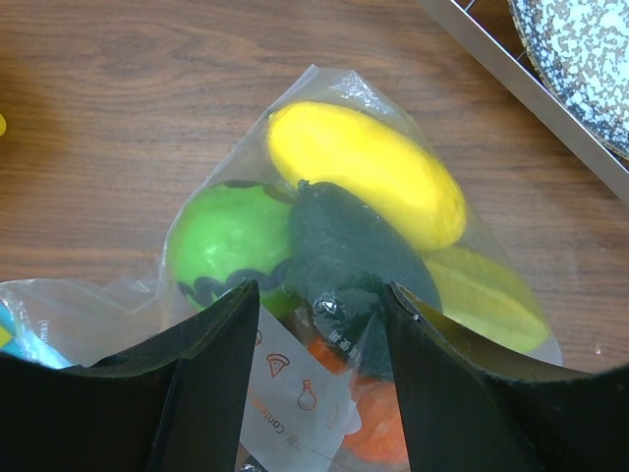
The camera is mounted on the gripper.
From where this photo was taken, how far away is pixel <183, 390> in inches?

Roughly 2.8 inches.

Check whether the distance from the camera to pixel <441, 153> exceeds 5 inches. Reply YES or NO.

YES.

Judge whether pixel <333, 140> lies more than 10 inches away from the camera. Reply YES or NO.

NO.

Estimate the distance from the camera to pixel <49, 248>. (Unit: inches)

Roughly 10.9 inches.

Can you tell how far pixel <590, 276> is from the camera in inches?

Roughly 9.6 inches.

So is pixel <274, 235> further from the camera than 10 inches, would you say? Reply YES or NO.

NO.

What depth does the camera see pixel <390, 169> at in inches?

Roughly 7.1 inches.

